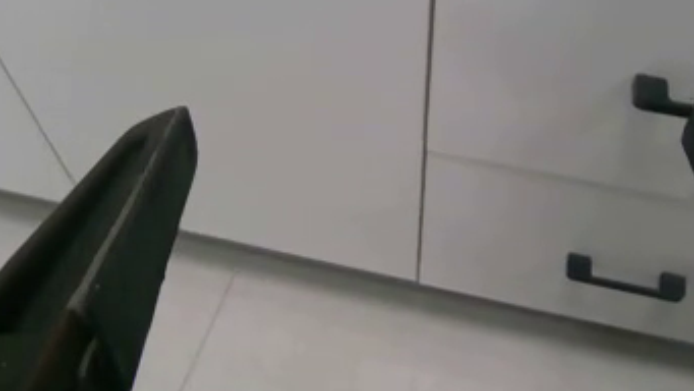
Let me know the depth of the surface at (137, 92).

0.556 meters

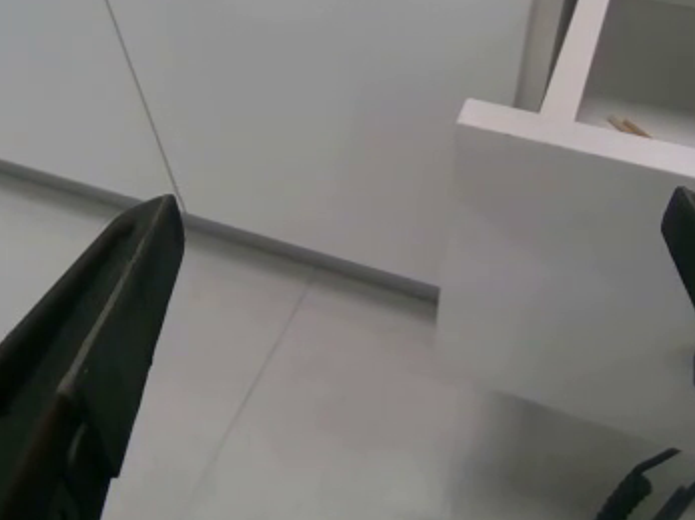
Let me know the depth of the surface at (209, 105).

0.652 meters

